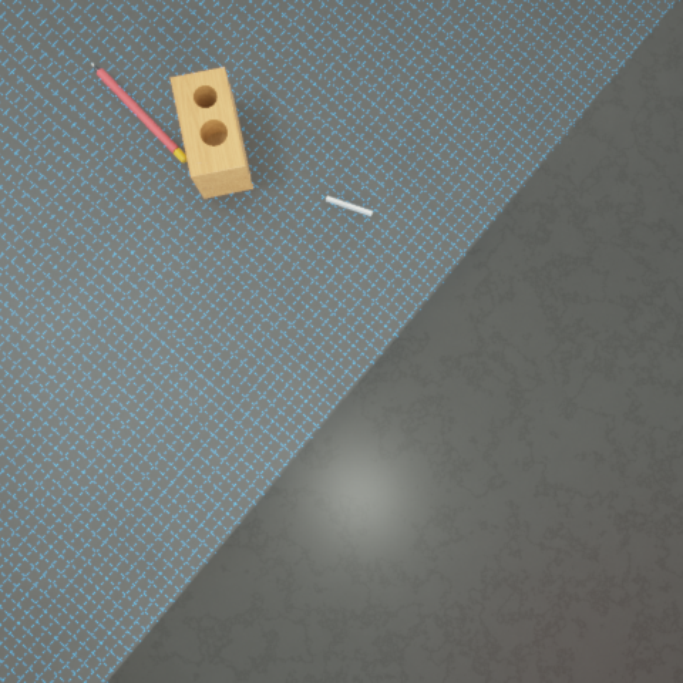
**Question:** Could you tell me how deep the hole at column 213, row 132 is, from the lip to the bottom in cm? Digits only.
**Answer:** 2.4

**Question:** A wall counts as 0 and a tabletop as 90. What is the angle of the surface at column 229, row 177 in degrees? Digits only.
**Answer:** 0

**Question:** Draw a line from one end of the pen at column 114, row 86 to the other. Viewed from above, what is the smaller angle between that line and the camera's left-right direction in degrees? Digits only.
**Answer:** 46

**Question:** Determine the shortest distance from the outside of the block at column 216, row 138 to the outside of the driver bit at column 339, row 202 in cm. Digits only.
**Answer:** 6.7

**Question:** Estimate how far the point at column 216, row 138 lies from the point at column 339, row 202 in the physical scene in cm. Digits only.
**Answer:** 11.9

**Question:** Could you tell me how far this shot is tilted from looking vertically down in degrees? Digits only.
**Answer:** 5

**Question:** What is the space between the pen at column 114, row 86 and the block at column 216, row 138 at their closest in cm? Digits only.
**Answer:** 0.6

